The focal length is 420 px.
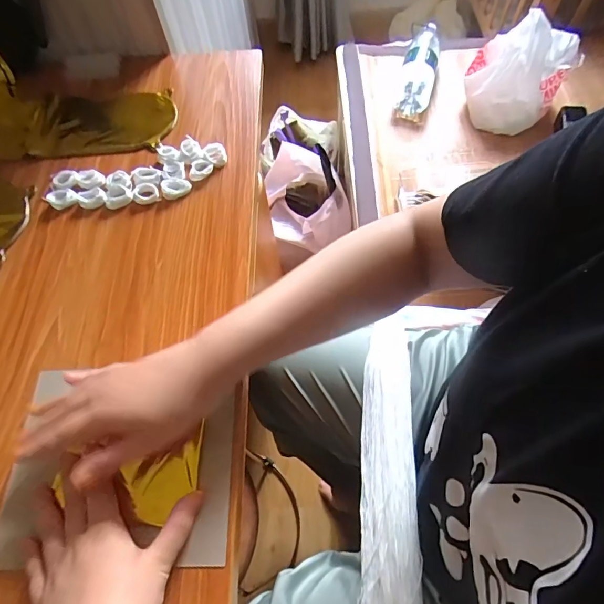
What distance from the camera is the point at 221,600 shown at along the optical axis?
308 millimetres

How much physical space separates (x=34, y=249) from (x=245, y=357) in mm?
305

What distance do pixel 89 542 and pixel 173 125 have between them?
48.8 cm

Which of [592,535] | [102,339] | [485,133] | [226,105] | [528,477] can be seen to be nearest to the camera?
[592,535]

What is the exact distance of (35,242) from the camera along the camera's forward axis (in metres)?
0.478

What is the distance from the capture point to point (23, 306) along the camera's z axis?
1.432 ft

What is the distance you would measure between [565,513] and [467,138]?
2.989 feet

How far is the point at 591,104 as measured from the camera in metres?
1.084

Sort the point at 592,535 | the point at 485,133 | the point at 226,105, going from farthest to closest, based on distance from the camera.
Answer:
the point at 485,133 → the point at 226,105 → the point at 592,535

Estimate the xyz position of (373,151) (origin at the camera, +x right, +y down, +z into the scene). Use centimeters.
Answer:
(16.4, -34.5, 95.6)

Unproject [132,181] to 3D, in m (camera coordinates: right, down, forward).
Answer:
(-0.205, -0.146, 0.506)

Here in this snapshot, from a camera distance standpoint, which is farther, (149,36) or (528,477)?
(149,36)

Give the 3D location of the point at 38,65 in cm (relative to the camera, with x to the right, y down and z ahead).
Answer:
(-40.2, -36.0, 63.6)

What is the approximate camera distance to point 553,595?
226 mm

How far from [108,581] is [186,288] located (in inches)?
10.31

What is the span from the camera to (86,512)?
1.062 feet

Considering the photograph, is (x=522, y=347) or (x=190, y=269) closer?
(x=522, y=347)

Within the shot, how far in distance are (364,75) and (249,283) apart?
3.242 ft

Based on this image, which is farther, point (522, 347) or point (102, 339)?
point (102, 339)

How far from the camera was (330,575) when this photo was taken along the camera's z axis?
0.511m

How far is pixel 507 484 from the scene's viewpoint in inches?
10.44

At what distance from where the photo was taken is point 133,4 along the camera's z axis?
0.587 meters

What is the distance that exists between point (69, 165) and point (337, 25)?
2.115 meters
